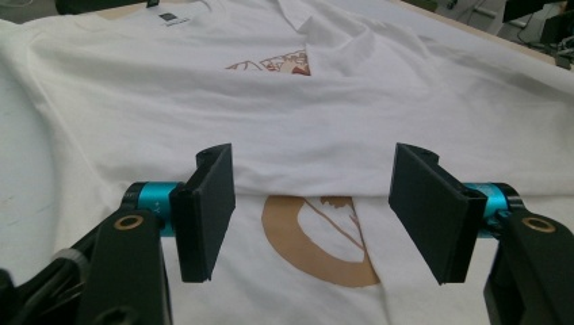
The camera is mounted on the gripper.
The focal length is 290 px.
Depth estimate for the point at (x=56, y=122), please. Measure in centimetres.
20.7
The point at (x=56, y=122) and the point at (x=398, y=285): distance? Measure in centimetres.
24.9
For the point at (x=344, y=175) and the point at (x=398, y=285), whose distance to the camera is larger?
point at (x=344, y=175)
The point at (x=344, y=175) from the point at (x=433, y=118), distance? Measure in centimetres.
12.9
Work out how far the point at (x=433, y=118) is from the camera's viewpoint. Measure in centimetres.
27.7
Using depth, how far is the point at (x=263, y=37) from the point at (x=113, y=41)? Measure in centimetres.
15.6
